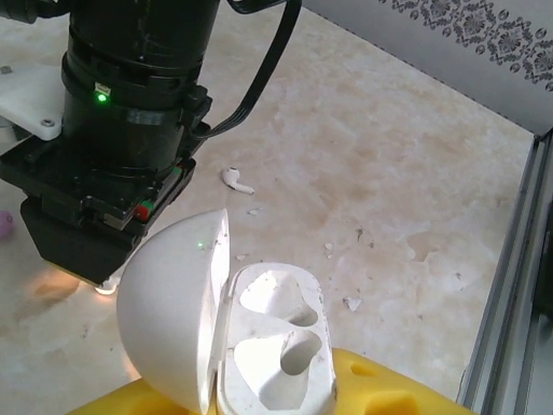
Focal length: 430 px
Looking at this photo, what's the depth of the metal rail at pixel (522,284), in m? Just the number.
Answer:
0.41
Give the depth of pixel (122,236) relative to the camera. (in m) Just the number.
Answer:
0.21
How far does the camera sit from pixel (525,230), in m? Just the number.
Answer:
0.47
Say how far the white charging case at pixel (276,375) is from the metal rail at pixel (522,284). (in m) Just the number.
Answer:
0.42
Could you estimate how far the white charging case at pixel (276,375) is from the camera, in m? Just the number.
Answer:
0.07
Give me the direct distance from pixel (249,397) to pixel (100,195). (in m) Just the number.
Answer:
0.15
